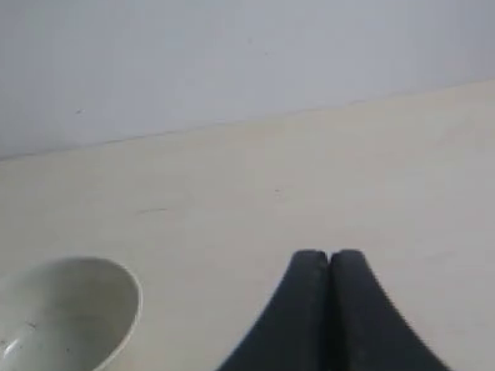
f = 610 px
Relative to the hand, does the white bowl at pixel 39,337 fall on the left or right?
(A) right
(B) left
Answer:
(B)
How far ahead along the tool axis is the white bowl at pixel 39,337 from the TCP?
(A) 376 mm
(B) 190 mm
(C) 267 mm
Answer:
(C)
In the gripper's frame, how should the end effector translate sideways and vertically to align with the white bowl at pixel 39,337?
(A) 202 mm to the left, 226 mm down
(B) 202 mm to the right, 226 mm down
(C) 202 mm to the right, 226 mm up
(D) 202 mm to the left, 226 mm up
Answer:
(A)
